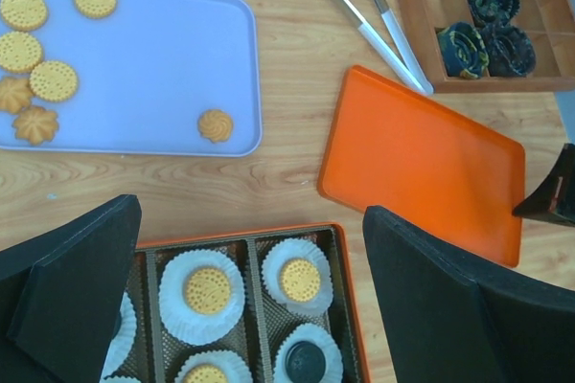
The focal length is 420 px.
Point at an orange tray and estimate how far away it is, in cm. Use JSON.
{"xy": [418, 162], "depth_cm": 59.0}
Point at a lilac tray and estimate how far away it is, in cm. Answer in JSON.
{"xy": [164, 57], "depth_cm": 50.3}
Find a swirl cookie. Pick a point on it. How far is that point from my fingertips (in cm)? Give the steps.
Where the fingertips would meet: pixel (249, 208), depth: about 14.9 cm
Swirl cookie: pixel (215, 120), depth: about 49.6 cm
Forward = object depth - fingertip depth = 49.6 - 14.9 = 34.7 cm
Right of the fingertips: about -4.3 cm
Down from the fingertips: about -6.3 cm
Total distance = sqrt(forward^2 + right^2 + down^2) = sqrt(34.7^2 + (-4.3)^2 + (-6.3)^2) = 35.5 cm
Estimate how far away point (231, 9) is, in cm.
55.2
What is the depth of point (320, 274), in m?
0.48
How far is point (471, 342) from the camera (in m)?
0.07
